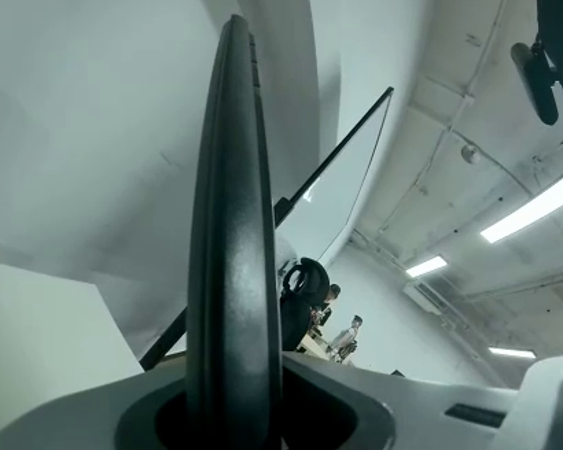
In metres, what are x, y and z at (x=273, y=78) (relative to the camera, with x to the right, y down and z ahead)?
(-0.010, -0.464, 0.606)

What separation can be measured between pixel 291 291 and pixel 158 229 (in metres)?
0.561

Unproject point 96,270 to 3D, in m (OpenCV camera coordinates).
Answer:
(-0.513, 0.116, 0.432)

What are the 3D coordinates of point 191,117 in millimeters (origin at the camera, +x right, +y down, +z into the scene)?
(-215, -278, 471)

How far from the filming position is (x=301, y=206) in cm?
55.0

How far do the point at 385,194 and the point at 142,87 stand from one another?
11.715 feet

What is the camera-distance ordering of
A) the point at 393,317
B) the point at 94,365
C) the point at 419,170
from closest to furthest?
the point at 94,365 < the point at 419,170 < the point at 393,317

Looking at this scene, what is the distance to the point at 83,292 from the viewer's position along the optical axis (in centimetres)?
22.9

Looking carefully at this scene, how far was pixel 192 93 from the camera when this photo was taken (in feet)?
1.431

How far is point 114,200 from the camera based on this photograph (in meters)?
0.404

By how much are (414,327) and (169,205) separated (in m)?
5.765

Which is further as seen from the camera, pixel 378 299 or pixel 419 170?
pixel 378 299

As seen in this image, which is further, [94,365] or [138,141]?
[138,141]

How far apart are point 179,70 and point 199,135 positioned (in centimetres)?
17.6

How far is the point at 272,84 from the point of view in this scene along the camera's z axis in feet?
2.029

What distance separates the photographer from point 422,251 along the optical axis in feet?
12.657

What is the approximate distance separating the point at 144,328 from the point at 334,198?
39.95 inches

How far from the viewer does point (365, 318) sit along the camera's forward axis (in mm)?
4523

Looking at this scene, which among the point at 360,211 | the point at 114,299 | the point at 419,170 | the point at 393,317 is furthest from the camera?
the point at 393,317

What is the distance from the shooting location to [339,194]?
863 millimetres

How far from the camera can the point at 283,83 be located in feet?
2.048

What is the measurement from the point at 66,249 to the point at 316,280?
2.611ft

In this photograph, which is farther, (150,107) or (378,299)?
(378,299)
